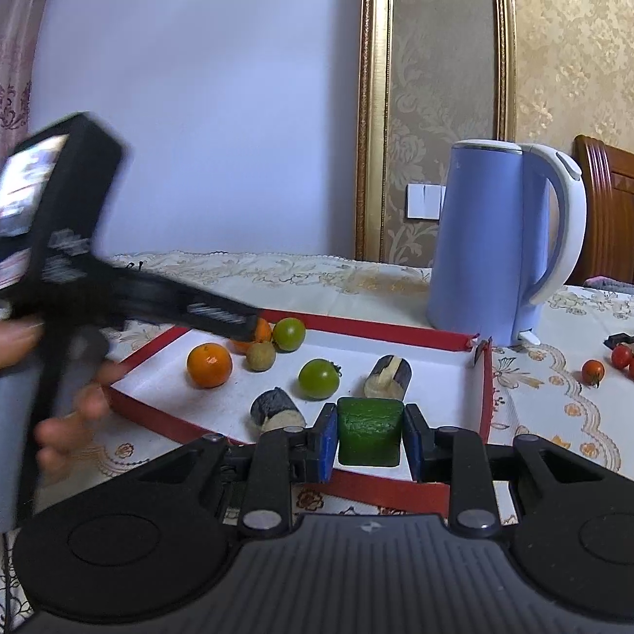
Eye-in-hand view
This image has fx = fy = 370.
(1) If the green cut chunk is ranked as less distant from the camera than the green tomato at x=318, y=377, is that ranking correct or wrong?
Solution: correct
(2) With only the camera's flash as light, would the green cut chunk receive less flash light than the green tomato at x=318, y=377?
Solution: no
